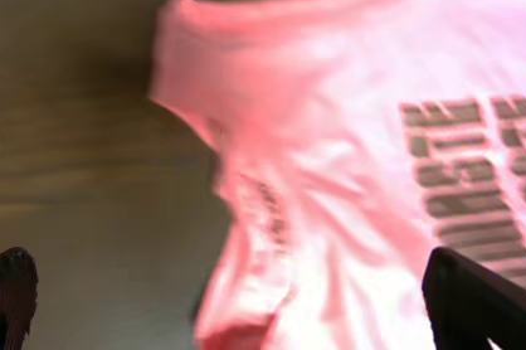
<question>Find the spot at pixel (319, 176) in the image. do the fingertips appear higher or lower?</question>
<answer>lower</answer>
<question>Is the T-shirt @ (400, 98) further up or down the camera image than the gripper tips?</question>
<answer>up</answer>
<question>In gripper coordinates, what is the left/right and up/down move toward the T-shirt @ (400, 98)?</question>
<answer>right: 13.3 centimeters, down: 4.5 centimeters</answer>
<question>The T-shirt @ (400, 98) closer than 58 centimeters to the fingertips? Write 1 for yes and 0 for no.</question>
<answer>1</answer>
